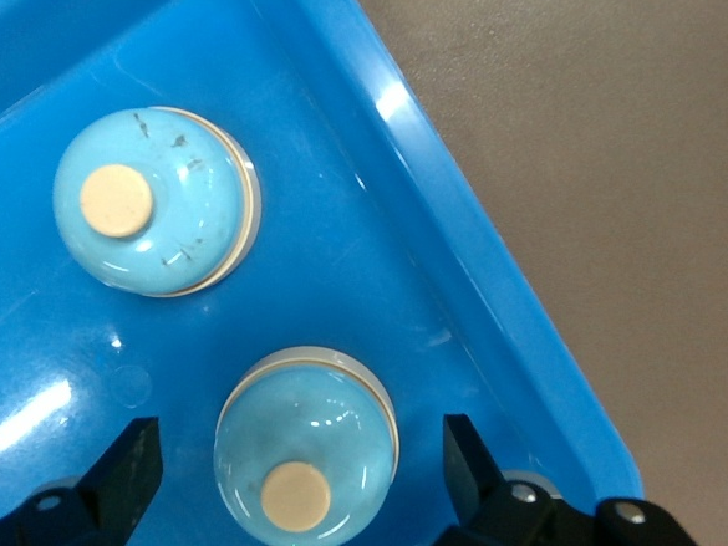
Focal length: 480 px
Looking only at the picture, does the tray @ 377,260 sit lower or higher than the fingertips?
higher
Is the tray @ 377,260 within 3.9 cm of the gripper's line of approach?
no
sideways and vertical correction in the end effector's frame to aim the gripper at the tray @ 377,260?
1.1 in right and 2.1 in up
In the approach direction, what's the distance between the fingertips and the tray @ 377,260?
0.6 in
